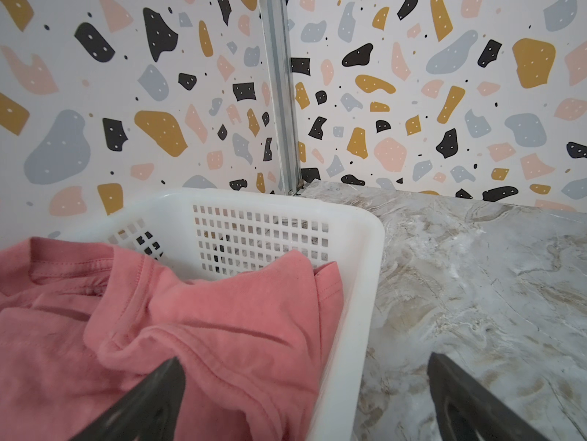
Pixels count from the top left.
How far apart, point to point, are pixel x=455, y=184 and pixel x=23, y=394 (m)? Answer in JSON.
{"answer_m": 0.532}
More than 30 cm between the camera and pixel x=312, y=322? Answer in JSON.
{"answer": false}
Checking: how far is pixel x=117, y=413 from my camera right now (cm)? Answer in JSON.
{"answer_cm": 6.8}
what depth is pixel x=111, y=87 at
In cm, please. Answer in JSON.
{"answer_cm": 25.0}
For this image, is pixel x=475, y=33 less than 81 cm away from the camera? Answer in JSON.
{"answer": true}
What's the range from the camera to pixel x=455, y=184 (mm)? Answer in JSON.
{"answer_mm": 422}
